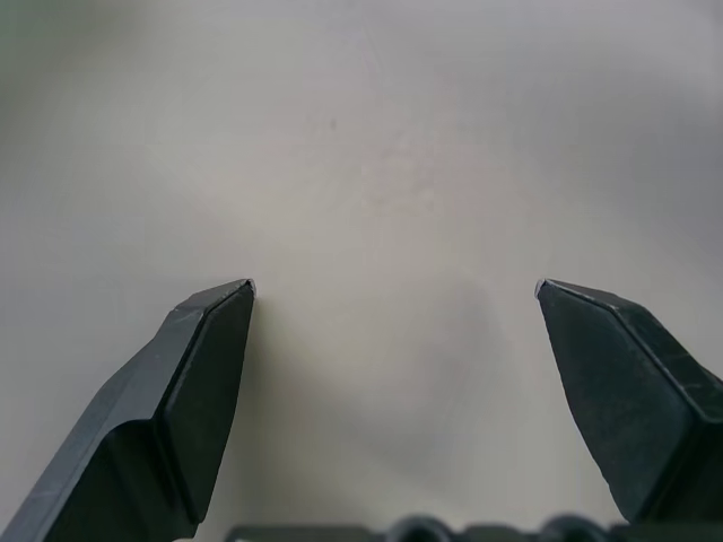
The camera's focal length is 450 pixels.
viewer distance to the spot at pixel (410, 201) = 124 mm
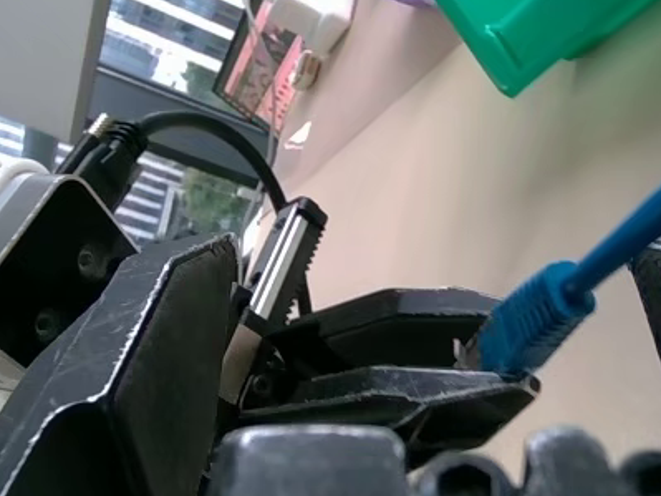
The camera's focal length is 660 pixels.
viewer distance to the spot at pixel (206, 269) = 90 mm
